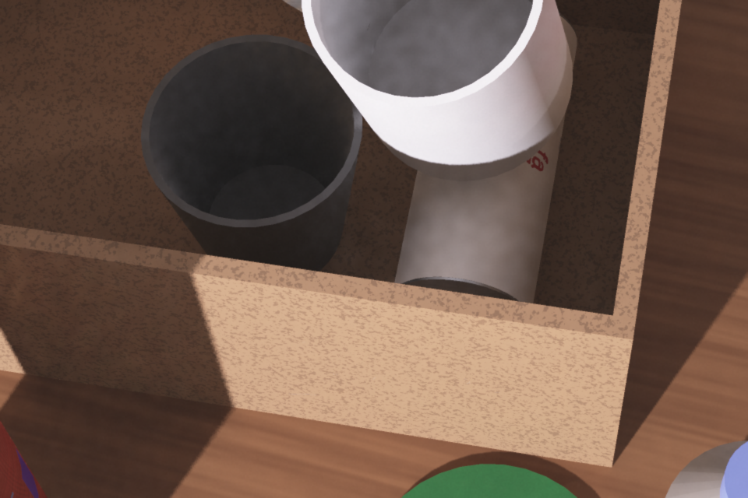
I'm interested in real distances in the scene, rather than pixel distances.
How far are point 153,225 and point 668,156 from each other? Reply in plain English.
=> Roughly 0.211m in a straight line.
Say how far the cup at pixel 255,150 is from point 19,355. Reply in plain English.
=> Approximately 0.126m.
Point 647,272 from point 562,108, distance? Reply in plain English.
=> About 0.094m apart.
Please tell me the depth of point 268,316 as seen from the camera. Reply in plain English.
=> The camera is 0.667m from point 268,316.
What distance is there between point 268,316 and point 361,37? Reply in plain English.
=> They're about 0.116m apart.
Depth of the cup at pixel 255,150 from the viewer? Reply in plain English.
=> About 0.784m from the camera.
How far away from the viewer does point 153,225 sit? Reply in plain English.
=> Estimated at 0.788m.
